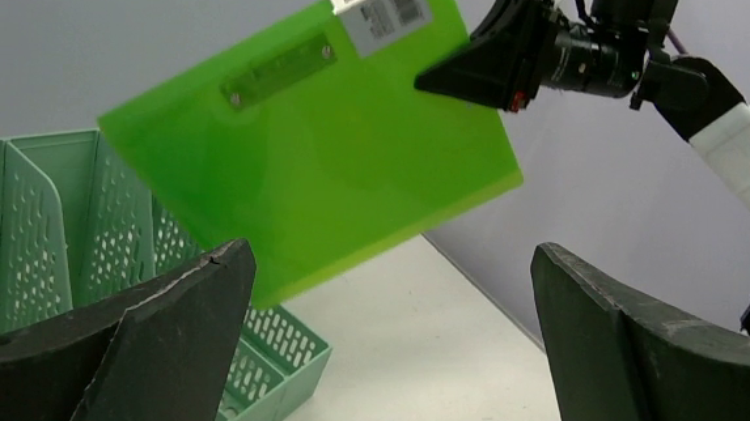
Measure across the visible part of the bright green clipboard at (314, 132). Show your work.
Actual size ≈ 23.7 cm
Edges: (263, 30), (375, 253)
Size in the image = √((375 − 263)² + (253 − 30)²) = 250 px
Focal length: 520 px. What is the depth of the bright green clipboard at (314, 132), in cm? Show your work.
Distance from the camera = focal length × actual size ÷ size in the image = 520 × 23.7 ÷ 250 = 49.3 cm
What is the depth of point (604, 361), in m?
0.10
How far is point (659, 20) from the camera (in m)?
0.44
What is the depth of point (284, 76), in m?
0.42
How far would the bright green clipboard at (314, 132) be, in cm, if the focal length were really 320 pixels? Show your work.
Distance from the camera = focal length × actual size ÷ size in the image = 320 × 23.7 ÷ 250 = 30.3 cm
